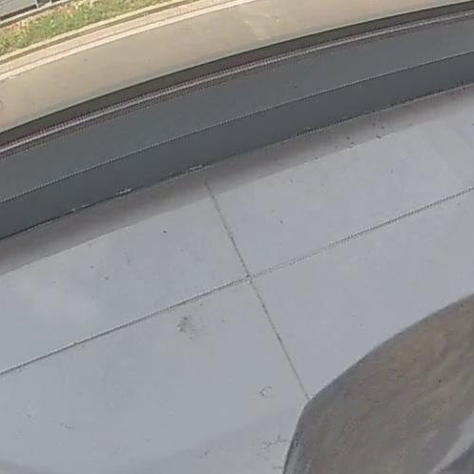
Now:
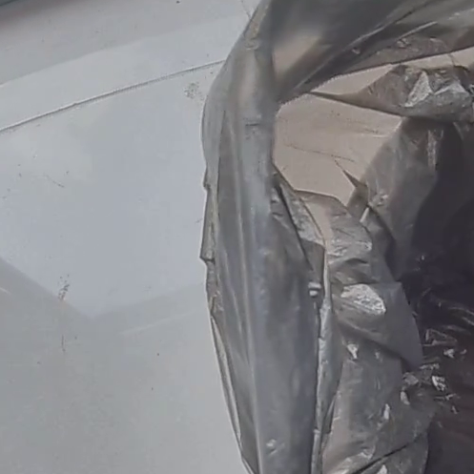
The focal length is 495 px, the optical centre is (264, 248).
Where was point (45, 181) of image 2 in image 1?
[54, 420]
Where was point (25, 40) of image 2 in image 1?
[26, 275]
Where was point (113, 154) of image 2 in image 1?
[117, 393]
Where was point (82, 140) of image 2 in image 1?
[86, 379]
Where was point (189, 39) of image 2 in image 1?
[179, 270]
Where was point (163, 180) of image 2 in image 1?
[165, 417]
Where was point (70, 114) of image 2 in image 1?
[73, 352]
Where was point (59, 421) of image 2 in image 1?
out of view
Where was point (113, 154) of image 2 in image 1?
[116, 392]
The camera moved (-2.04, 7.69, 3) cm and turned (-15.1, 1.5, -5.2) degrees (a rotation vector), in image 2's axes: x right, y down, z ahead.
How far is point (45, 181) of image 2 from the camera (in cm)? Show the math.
Match in image 1: (54, 420)
Lens distortion: too large to triangulate
Estimated depth ≈ 37.5 cm
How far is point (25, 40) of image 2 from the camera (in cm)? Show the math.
Match in image 1: (26, 275)
Lens distortion: too large to triangulate
Estimated depth ≈ 40.8 cm
